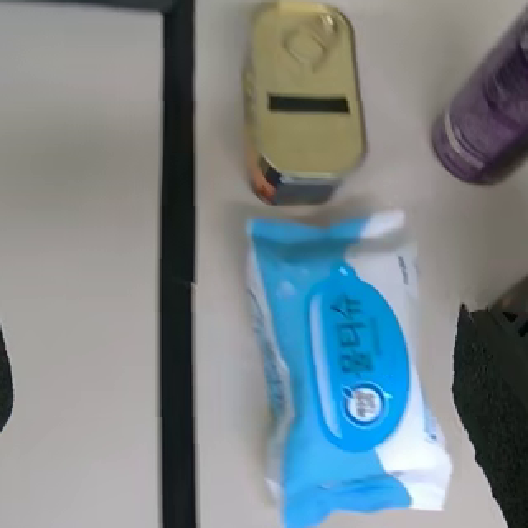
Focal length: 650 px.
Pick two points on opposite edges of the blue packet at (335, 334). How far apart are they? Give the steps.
Physical span ~ 14.2 cm
Endpoints: (318, 228), (366, 511)
Span in the image = sqrt((366 - 318)**2 + (511 - 228)**2) = 287 px
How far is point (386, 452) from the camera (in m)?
0.295
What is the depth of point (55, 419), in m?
0.317
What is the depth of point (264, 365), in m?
0.338
